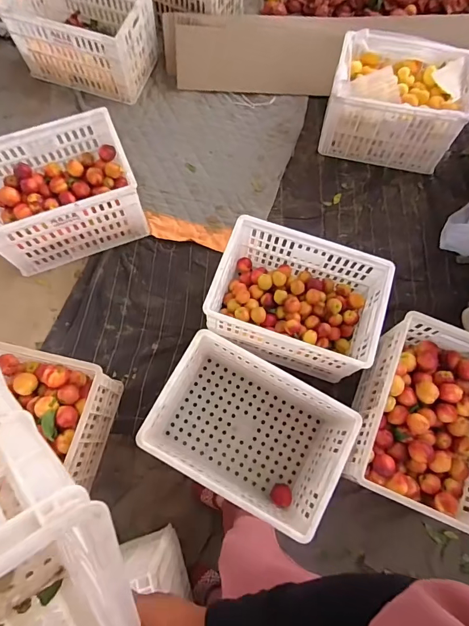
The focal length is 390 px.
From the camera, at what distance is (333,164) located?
1647mm

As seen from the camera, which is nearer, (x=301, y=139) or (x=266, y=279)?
(x=266, y=279)

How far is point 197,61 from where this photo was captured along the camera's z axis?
1.639m

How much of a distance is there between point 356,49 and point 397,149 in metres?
0.399

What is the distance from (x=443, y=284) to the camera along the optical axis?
1511 millimetres

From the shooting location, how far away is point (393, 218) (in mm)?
1551

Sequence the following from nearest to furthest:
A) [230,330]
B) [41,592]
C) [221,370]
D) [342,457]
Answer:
[41,592], [342,457], [230,330], [221,370]

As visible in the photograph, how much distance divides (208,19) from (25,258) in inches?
46.18

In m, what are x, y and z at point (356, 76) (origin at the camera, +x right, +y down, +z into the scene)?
(0.453, -0.880, 1.455)

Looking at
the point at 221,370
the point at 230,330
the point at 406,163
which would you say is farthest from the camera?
the point at 406,163

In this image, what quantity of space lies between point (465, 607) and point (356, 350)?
106.0 cm

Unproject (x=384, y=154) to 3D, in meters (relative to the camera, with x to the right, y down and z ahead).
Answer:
(0.609, -0.641, 1.586)

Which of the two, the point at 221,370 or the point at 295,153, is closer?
the point at 221,370

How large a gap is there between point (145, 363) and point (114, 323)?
190mm

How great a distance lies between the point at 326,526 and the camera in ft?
3.973

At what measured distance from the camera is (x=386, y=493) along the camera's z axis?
103.2 cm

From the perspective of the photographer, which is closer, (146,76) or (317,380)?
(317,380)

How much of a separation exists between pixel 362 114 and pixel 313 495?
130.0 centimetres

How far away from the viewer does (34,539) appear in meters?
0.288

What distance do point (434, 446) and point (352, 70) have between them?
134.7 centimetres

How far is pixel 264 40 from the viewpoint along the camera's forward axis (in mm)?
1598

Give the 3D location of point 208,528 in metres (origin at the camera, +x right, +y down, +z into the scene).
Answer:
(-0.081, 0.662, 1.204)

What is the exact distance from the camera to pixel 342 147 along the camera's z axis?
160.0 cm
